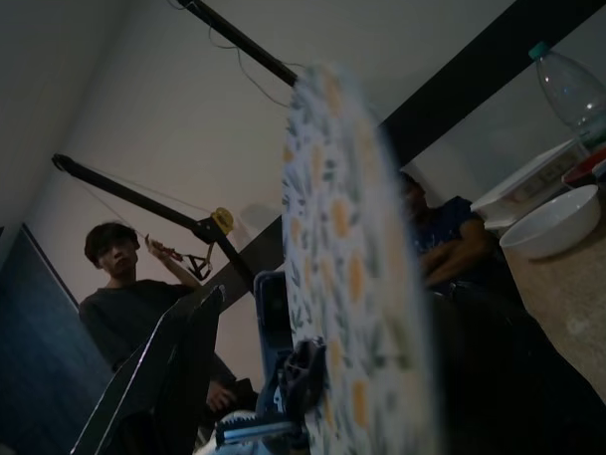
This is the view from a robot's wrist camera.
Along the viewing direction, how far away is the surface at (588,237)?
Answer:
57 centimetres
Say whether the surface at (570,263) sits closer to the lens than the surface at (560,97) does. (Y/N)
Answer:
Y
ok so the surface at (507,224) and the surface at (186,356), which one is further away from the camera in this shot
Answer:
The surface at (507,224)
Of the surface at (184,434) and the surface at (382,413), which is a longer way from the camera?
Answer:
The surface at (382,413)
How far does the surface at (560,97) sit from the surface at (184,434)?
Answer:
87 centimetres
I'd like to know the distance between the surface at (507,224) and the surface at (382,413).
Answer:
74 centimetres
